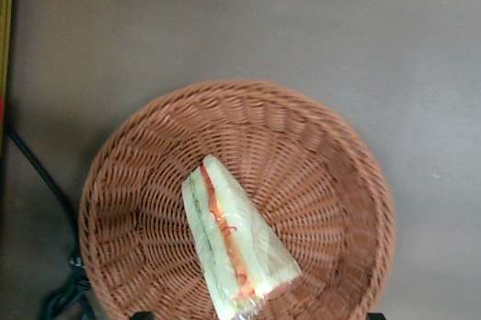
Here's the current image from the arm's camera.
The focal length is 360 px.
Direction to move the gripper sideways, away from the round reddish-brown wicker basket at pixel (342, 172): left.
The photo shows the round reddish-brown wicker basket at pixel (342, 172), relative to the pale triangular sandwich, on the right.
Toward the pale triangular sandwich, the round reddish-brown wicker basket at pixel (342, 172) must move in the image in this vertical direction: down.
